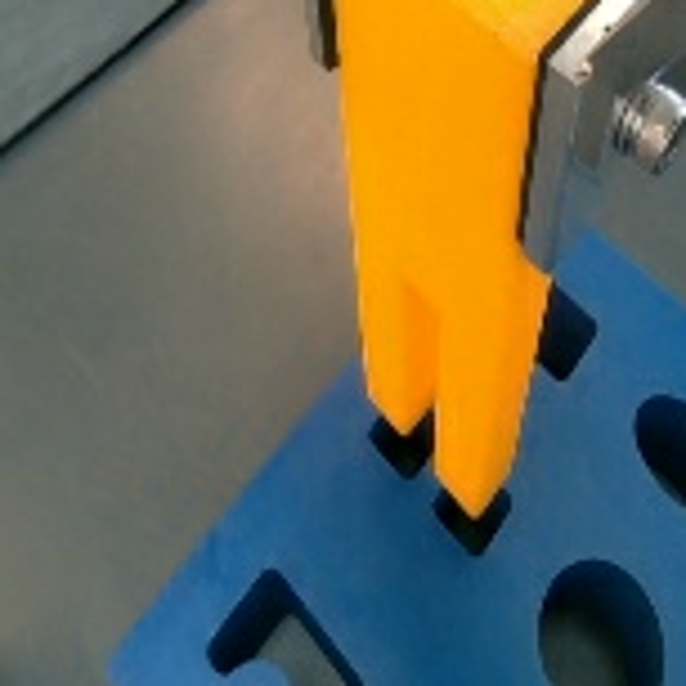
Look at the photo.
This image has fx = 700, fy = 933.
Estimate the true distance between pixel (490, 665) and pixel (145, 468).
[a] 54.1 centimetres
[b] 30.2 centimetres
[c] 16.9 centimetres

[c]

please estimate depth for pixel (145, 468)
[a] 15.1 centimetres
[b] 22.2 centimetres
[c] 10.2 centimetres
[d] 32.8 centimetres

[d]

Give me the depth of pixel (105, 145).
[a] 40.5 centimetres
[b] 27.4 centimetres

[a]

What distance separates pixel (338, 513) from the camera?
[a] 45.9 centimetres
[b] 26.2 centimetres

[b]

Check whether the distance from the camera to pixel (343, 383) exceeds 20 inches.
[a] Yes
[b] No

[b]

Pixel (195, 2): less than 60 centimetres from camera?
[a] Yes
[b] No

[a]

